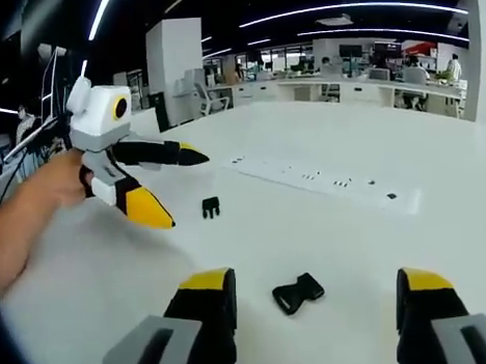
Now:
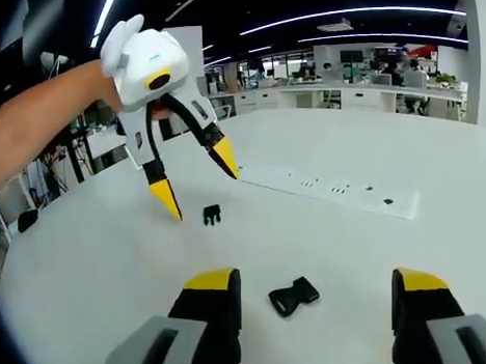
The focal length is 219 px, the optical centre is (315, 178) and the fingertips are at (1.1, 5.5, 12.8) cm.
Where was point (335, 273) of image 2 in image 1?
[340, 269]
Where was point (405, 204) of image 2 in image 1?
[406, 200]
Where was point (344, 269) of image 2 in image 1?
[347, 265]
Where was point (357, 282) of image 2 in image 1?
[362, 279]
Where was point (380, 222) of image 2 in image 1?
[382, 217]
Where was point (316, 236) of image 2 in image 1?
[318, 231]
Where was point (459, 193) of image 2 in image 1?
[461, 190]
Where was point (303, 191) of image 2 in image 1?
[305, 184]
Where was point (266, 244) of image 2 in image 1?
[267, 238]
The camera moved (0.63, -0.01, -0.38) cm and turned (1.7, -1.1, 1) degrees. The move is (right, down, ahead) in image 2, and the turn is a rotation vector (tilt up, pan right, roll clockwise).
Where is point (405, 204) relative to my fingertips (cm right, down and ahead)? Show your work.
Same point in image 1: (406, 200)
Lens distortion: small
Corrected for the turn = (406, 200) rotated by (-1.7, 1.1, -1) degrees = (412, 205)
Shift in x = 412 - 405 = 7 px, too small to triangulate
Depth by eye ~ 21.5 cm
Right of the camera ~ 9.5 cm
Down from the camera ~ 2.8 cm
From the fingertips = (right, down, depth) - fingertips = (9.5, 2.8, 21.5) - (1.1, 5.5, 12.8) = (8.4, -2.7, 8.7) cm
Between the fingers? no
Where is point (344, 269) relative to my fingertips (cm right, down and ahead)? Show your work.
Same point in image 1: (347, 265)
Lens distortion: small
Corrected for the turn = (347, 265) rotated by (-1.7, 1.1, -1) degrees = (353, 272)
Shift in x = 353 - 344 = 9 px, too small to triangulate
Depth by eye ~ 14.9 cm
Right of the camera ~ 2.1 cm
Down from the camera ~ 6.6 cm
From the fingertips = (right, down, depth) - fingertips = (2.1, 6.6, 14.9) - (1.1, 5.5, 12.8) = (1.0, 1.1, 2.1) cm
Between the fingers? no
